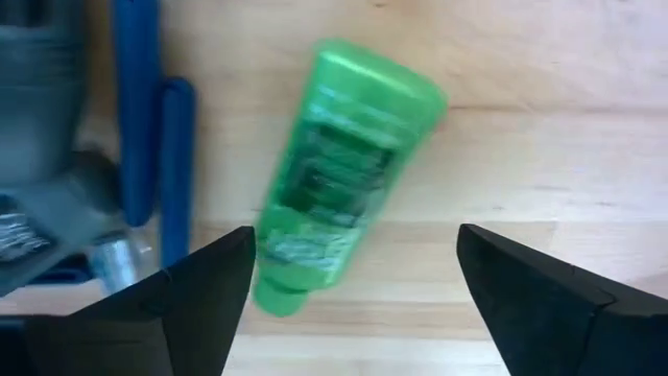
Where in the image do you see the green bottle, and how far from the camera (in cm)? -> (344, 179), 10.3 cm
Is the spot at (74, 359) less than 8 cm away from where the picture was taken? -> yes
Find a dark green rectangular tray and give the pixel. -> not in this picture
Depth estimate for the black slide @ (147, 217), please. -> black slide not visible
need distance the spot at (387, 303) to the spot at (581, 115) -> 10.5 cm
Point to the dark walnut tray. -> dark walnut tray not visible
